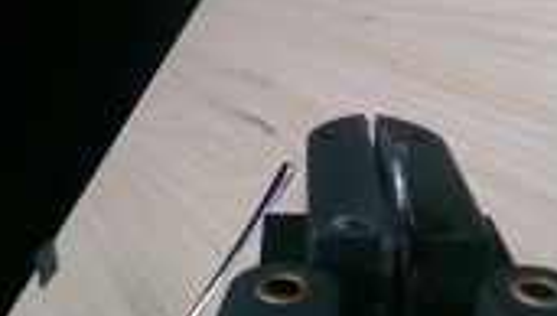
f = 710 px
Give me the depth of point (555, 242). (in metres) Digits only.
0.244
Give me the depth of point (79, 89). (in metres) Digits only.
1.141
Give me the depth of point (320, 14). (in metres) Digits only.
0.430
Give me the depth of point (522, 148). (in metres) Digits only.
0.271
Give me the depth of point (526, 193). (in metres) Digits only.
0.262
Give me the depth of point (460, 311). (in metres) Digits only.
0.078
